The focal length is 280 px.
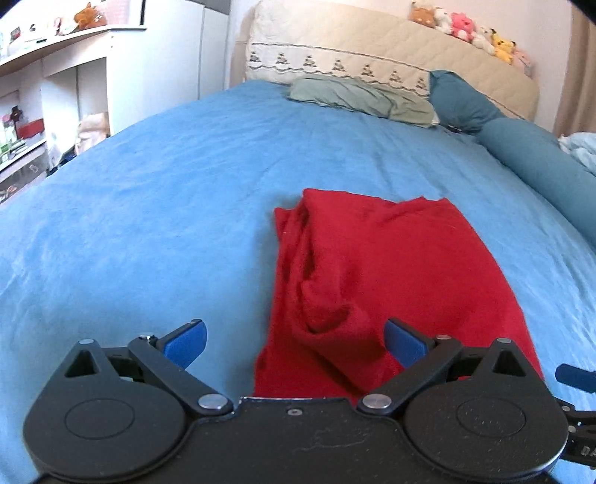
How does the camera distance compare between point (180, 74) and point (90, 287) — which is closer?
point (90, 287)

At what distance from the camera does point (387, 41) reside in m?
1.03

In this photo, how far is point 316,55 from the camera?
1137 mm

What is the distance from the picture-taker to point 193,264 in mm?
215

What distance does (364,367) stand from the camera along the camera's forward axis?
153 mm

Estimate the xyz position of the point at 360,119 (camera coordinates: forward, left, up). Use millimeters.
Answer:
(795, -207, 460)

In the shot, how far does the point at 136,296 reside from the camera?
7.08 inches

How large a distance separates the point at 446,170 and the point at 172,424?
644mm

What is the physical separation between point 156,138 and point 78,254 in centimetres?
32.1

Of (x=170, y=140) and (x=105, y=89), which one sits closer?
(x=170, y=140)

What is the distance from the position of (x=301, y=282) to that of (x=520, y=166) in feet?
2.99

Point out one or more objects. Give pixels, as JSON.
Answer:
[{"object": "folded red garment", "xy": [391, 268]}]

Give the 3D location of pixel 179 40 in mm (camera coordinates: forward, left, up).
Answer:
(752, 468, 878)

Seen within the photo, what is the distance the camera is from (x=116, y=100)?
0.55 meters

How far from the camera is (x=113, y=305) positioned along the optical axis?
0.17m

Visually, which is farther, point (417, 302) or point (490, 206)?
point (490, 206)

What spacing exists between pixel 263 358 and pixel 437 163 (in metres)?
0.60

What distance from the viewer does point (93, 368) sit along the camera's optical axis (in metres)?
0.07
